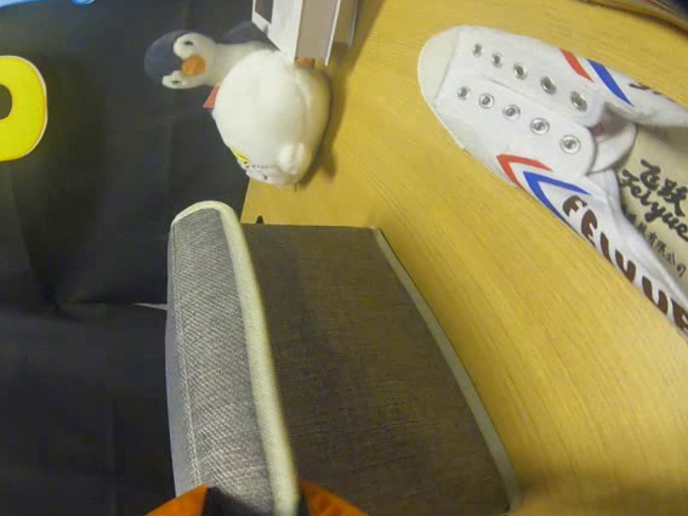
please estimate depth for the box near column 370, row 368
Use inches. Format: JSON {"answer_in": 8.4}
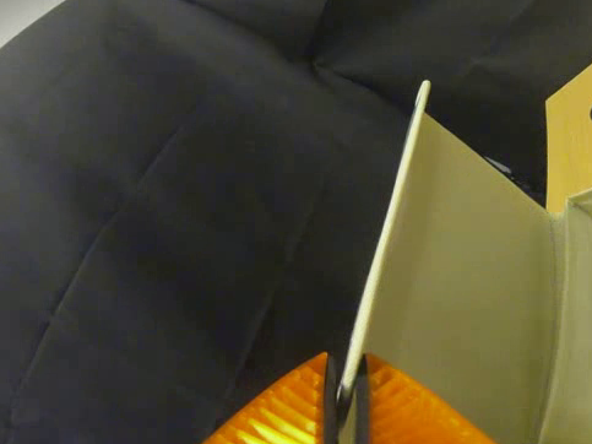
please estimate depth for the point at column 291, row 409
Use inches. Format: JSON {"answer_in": 4.2}
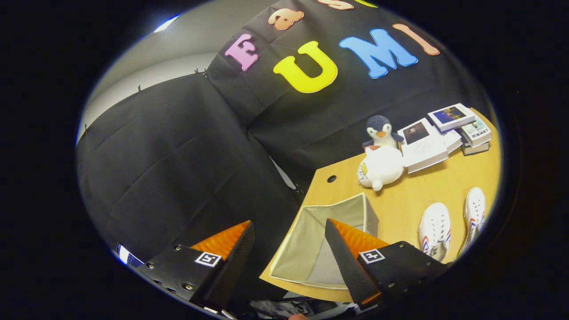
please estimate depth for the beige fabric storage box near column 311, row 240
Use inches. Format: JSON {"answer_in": 15.0}
